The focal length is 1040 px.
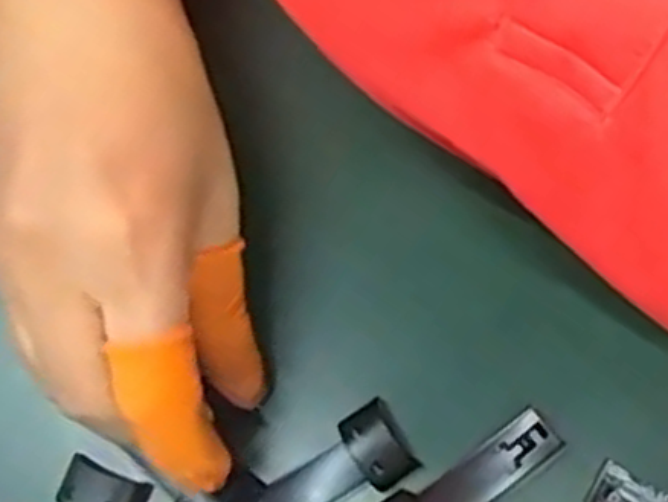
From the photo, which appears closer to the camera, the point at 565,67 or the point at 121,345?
the point at 565,67

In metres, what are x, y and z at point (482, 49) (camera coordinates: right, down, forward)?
(0.031, -0.042, 0.214)

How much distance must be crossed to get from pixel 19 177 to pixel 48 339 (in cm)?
4.1

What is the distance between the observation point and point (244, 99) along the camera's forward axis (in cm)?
35.3

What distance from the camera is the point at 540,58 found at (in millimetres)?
207

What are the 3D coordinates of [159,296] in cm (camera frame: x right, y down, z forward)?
(-4.3, 1.2, 26.4)

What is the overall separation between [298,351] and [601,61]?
0.19 m

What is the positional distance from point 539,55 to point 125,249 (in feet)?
0.37

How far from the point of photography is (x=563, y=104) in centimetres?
20.9

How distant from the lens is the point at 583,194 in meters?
0.22

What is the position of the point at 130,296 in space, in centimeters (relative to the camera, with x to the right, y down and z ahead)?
(-4.9, 1.1, 26.2)

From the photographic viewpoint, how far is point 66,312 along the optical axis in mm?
267

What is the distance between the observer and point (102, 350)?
10.52 inches

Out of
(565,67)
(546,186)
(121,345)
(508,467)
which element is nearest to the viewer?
(565,67)

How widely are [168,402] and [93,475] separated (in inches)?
2.80

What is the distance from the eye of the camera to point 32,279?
268mm

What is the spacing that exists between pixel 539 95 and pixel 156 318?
11.2cm

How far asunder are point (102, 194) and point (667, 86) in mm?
139

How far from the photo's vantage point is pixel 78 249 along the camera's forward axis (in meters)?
0.26

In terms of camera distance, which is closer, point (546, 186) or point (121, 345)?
point (546, 186)

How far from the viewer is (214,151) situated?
0.29 m

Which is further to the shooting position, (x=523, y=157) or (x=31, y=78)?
(x=31, y=78)

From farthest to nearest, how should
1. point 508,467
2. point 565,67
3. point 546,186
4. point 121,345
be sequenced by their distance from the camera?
point 508,467, point 121,345, point 546,186, point 565,67
